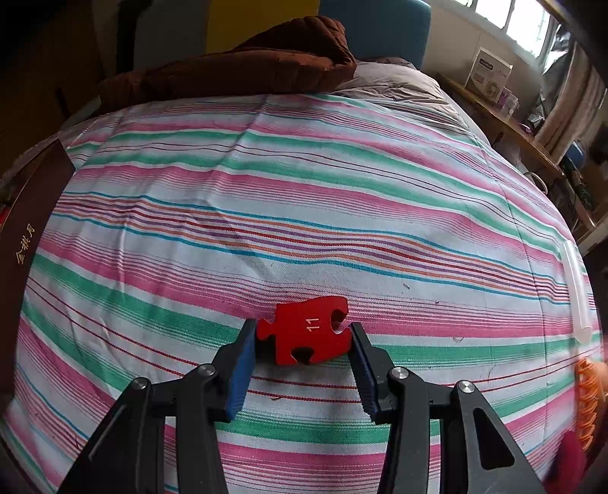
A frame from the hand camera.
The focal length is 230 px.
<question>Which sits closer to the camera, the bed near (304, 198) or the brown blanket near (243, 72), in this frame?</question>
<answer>The nearer one is the bed.</answer>
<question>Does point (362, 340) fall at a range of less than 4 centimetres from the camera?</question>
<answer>nope</answer>
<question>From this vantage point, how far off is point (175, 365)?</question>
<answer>Somewhere near 10.3 centimetres.</answer>
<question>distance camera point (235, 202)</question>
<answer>Depth: 16.0 centimetres.</answer>
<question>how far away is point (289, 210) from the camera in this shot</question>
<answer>Approximately 16.1 centimetres.</answer>
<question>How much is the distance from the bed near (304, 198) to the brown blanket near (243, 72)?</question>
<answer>Approximately 22.7 centimetres.</answer>
